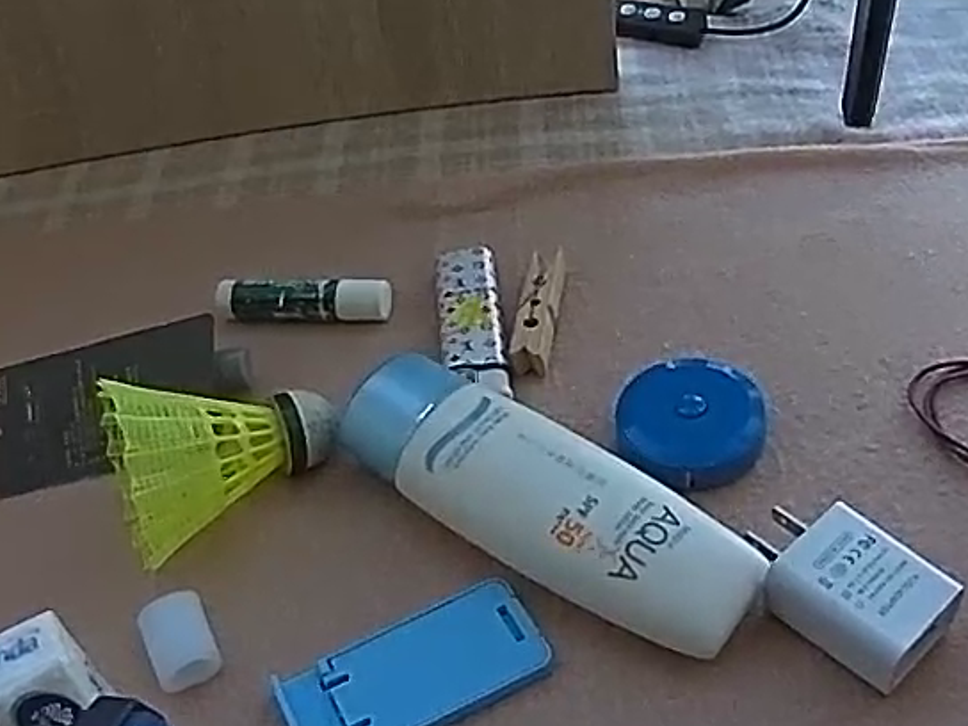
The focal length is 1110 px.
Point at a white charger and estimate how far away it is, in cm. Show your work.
Location: (860, 591)
Edge pixels: (783, 543), (932, 647)
Span in the image = sqrt((932 - 783)^2 + (647 - 543)^2) = 182 px
Real span: about 5.1 cm
Distance from the camera = focal length * real span / span in the image = 1110 * 5.1 / 182 = 31.1 cm
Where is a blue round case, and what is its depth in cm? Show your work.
Location: (687, 419)
Edge pixels: (613, 424), (767, 424)
Span in the image = 767 - 613 = 154 px
Real span: about 5.0 cm
Distance from the camera = focal length * real span / span in the image = 1110 * 5.0 / 154 = 36.0 cm
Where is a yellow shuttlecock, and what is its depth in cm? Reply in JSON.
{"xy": [185, 452], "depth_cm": 32.1}
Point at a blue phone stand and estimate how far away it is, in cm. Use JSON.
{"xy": [413, 678], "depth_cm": 30.4}
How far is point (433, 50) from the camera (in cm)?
50.6
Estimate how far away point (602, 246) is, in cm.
44.0
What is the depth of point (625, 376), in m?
0.388
